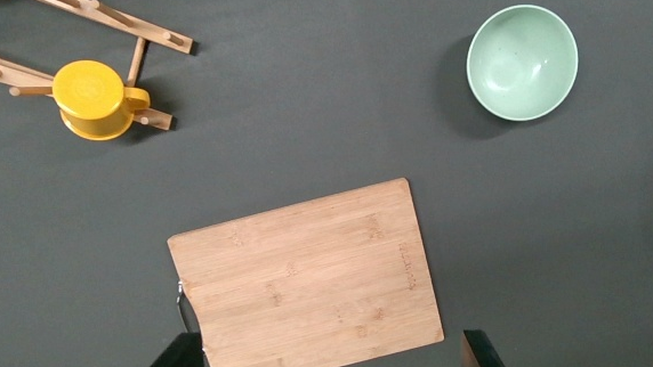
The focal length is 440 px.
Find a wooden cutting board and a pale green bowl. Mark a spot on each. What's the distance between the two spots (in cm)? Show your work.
Wooden cutting board: at (316, 285), depth: about 60.6 cm
Pale green bowl: at (522, 56), depth: about 56.3 cm
Gap across the image: about 40.2 cm
Depth gap = 60.6 - 56.3 = 4.3 cm
Total distance = sqrt(gap across the image^2 + depth gap^2) = sqrt(40.2^2 + 4.3^2) = 40.4 cm
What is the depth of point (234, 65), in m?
0.566
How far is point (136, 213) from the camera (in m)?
0.594
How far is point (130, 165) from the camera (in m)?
0.584
